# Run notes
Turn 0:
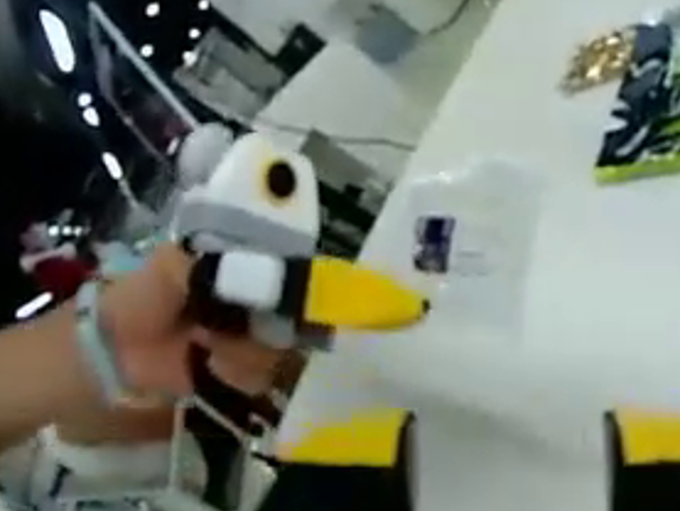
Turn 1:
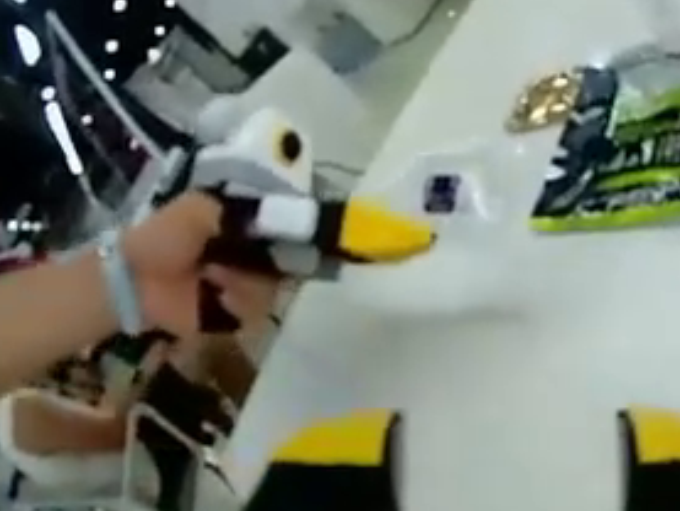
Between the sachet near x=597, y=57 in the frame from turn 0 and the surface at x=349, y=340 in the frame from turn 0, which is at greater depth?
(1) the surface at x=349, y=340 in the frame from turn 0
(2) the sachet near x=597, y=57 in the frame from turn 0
1
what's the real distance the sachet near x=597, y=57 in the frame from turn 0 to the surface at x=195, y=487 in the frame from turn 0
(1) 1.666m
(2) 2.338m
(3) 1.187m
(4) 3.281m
1
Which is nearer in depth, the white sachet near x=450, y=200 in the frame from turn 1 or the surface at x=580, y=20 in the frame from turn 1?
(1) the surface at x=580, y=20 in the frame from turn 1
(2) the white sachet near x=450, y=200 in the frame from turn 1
2
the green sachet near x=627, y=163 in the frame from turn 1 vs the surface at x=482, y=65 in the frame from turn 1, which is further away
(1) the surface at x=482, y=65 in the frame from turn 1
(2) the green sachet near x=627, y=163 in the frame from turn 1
1
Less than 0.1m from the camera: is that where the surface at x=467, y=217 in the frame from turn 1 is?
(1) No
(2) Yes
1
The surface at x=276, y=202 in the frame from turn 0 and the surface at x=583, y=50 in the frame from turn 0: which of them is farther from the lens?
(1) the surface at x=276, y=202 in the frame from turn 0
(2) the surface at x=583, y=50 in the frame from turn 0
2
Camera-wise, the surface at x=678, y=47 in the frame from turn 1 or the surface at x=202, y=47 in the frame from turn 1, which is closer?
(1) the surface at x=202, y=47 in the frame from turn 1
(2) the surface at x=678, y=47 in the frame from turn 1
2
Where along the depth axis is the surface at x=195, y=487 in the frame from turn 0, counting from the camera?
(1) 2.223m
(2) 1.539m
2
